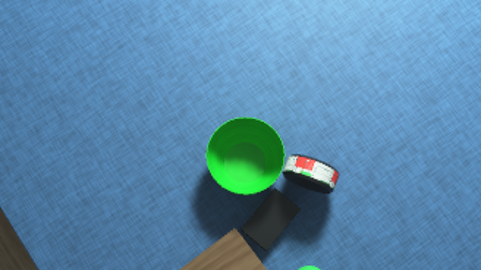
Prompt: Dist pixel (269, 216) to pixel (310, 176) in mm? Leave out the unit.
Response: 103

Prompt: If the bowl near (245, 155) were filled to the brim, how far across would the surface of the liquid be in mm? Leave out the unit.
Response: 120

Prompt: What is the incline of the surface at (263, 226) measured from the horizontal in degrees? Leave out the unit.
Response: 0

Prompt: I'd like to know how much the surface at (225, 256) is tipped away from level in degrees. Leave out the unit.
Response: 0

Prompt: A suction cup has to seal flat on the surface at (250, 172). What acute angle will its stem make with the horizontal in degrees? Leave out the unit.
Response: 89

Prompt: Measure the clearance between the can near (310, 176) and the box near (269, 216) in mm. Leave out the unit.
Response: 22

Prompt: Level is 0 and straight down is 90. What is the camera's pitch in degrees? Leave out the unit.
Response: 77

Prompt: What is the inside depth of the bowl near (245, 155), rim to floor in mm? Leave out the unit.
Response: 61

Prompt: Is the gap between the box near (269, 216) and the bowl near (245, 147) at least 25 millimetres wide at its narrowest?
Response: nope

